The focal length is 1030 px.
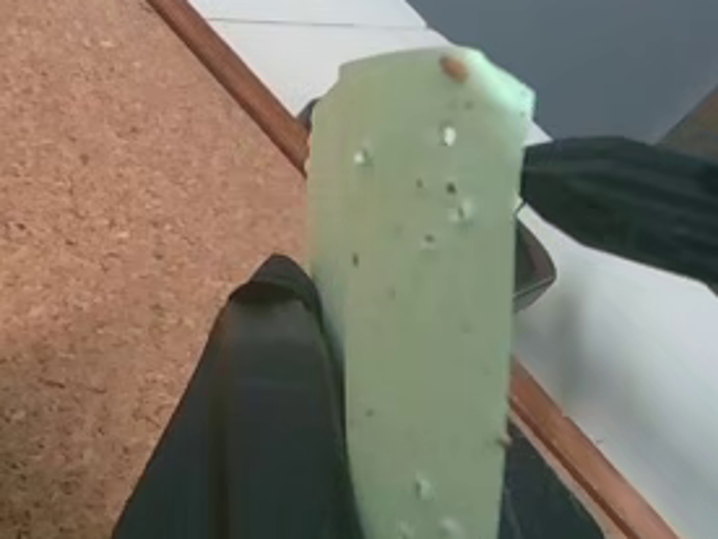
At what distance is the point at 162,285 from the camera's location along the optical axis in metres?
0.199

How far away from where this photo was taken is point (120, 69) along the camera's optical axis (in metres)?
0.252

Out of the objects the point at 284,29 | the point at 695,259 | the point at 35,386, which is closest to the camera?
the point at 35,386

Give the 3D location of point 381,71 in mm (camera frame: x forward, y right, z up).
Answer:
(70, 1, 13)

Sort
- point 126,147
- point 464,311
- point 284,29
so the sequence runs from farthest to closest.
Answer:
point 284,29
point 126,147
point 464,311

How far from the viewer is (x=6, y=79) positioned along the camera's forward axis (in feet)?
0.697

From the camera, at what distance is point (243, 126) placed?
0.278 metres

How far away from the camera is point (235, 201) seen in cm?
24.3

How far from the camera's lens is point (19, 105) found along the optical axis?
0.208m

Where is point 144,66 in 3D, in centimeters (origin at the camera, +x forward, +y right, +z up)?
(26.3, -5.6, 5.4)

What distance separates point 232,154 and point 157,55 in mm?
39

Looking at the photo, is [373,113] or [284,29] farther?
[284,29]

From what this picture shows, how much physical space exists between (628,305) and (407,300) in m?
0.376

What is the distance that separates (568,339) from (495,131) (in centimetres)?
30.1

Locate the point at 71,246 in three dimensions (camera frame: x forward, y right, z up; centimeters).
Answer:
(18.8, -5.4, 0.4)

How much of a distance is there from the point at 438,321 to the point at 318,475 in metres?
0.013

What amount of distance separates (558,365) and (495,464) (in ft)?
0.907

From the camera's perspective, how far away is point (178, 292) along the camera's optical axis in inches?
7.89

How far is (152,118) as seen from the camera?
0.245m

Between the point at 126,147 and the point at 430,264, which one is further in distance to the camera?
the point at 126,147

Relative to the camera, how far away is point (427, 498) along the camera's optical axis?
0.064 metres

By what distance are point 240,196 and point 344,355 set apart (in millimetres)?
176

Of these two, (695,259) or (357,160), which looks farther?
(695,259)
